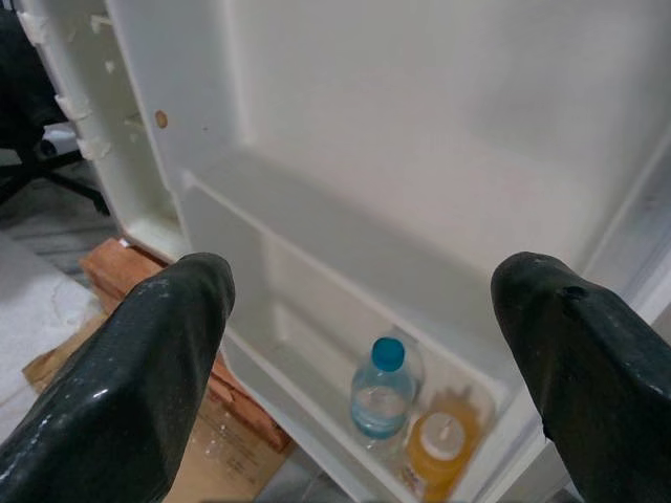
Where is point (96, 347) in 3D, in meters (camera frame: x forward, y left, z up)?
(0.062, 0.035, -0.014)

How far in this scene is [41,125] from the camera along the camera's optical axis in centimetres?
106.0

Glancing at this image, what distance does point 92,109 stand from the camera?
75.7 centimetres

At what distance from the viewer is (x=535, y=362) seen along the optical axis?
0.086 meters

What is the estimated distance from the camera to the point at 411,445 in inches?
16.07

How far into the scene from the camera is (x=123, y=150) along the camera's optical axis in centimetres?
83.6

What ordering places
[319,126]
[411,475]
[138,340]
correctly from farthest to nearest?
[411,475], [319,126], [138,340]

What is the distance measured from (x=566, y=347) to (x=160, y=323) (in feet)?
0.222

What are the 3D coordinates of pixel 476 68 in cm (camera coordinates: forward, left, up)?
(23.3, -7.7, 10.1)

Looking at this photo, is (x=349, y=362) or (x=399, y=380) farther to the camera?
(x=349, y=362)

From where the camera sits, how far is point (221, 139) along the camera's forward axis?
0.410 meters

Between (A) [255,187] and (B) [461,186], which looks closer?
(B) [461,186]

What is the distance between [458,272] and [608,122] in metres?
0.131

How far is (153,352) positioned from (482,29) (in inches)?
9.11

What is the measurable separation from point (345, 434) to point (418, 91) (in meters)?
0.343

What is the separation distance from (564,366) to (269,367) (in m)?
0.464

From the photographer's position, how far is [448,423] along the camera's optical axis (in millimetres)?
383

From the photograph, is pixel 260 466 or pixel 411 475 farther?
pixel 260 466

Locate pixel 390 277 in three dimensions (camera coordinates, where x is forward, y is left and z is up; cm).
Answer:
(29.9, -3.8, -1.8)

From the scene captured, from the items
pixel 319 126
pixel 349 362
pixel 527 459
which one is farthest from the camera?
pixel 349 362

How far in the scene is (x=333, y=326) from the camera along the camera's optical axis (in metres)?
0.517

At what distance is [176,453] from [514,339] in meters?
0.072

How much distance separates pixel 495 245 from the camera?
0.280 meters
